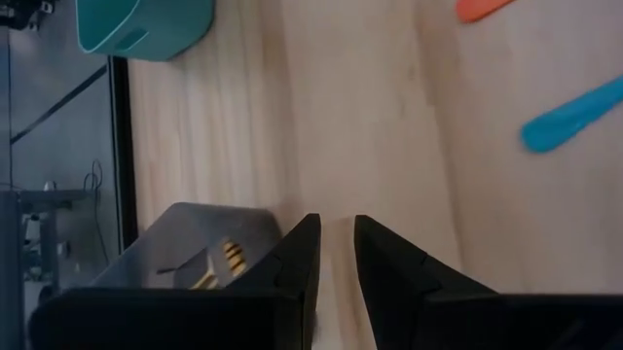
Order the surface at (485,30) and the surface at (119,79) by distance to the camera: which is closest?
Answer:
surface at (485,30)
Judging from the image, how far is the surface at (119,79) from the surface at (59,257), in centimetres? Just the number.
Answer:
258.4
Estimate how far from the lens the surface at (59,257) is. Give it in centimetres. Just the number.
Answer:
231.4
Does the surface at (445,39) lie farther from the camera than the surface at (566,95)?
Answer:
yes
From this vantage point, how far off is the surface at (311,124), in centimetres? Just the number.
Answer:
25.5
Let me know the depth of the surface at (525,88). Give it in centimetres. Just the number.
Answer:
17.2
